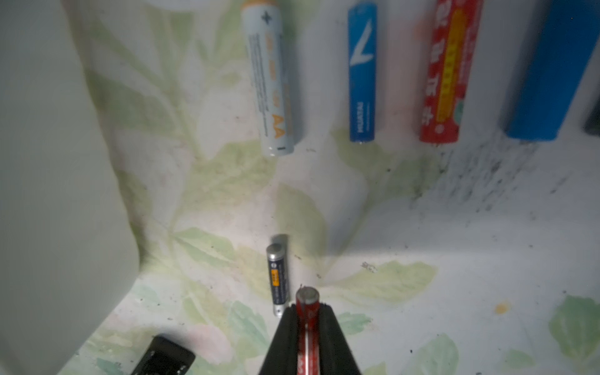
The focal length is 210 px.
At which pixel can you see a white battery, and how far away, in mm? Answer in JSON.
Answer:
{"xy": [271, 77], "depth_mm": 79}

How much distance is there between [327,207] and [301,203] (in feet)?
0.045

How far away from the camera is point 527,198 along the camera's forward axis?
9.7cm

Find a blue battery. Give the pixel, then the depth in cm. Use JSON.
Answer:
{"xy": [362, 71], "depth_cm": 7.8}

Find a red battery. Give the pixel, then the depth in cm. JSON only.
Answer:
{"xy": [446, 71], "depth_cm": 7.4}

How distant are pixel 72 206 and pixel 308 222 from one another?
0.335 feet

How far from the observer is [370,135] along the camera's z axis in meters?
0.086

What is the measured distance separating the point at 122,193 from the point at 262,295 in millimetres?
95

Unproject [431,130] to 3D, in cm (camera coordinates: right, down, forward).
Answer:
(5.0, -2.3, 8.2)

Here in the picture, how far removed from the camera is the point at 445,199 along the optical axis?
101 mm

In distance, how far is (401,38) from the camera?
0.263 ft

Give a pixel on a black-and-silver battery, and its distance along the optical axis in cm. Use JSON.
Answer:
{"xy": [278, 276], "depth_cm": 11.5}

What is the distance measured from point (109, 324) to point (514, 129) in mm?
260

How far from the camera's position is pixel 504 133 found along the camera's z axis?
8.8cm

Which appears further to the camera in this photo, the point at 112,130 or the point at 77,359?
the point at 77,359

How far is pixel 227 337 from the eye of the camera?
147 mm

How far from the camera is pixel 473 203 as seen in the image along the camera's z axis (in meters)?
0.100

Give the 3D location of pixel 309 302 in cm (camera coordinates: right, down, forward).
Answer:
(0.3, 4.0, 8.2)

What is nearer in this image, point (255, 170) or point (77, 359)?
point (255, 170)

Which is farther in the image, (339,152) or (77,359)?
(77,359)

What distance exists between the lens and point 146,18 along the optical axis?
8.5cm
